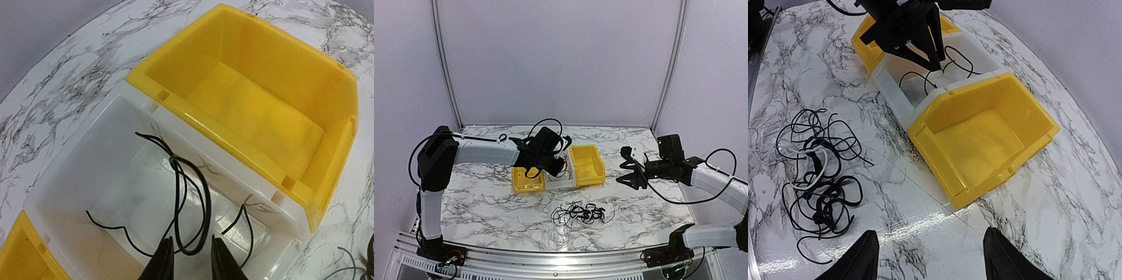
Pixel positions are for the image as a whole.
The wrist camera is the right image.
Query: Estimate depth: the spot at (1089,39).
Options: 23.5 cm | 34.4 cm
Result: 34.4 cm
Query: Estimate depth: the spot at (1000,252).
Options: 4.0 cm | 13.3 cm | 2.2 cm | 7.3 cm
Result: 7.3 cm
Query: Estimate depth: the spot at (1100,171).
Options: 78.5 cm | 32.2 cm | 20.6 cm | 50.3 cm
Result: 32.2 cm
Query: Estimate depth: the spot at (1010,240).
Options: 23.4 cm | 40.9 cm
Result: 23.4 cm
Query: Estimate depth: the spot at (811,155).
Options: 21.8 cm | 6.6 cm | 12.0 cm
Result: 21.8 cm
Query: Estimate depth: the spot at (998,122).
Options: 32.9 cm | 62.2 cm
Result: 32.9 cm
